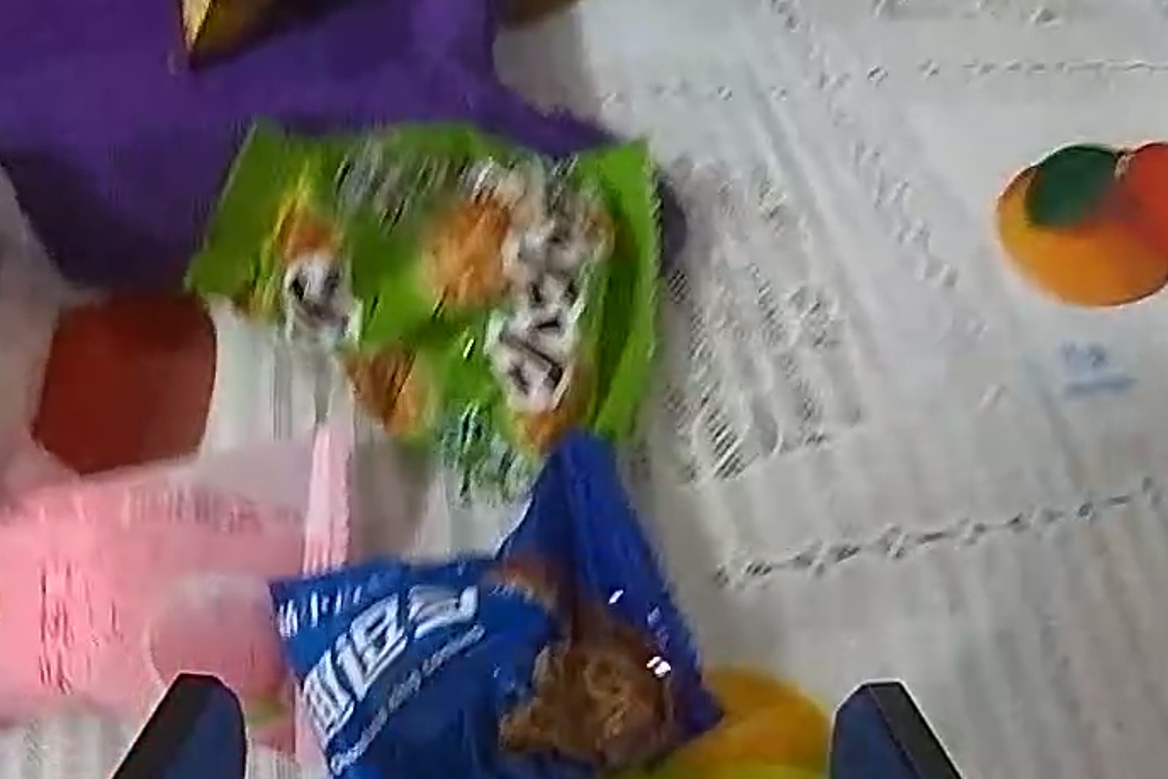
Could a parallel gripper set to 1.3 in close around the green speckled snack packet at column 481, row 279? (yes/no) No.
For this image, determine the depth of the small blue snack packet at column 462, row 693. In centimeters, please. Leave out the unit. 14.0
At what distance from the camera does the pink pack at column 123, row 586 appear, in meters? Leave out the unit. 0.151
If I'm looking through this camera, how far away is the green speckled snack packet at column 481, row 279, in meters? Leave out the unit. 0.164
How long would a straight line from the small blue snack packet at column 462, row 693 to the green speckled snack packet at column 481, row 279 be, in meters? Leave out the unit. 0.064
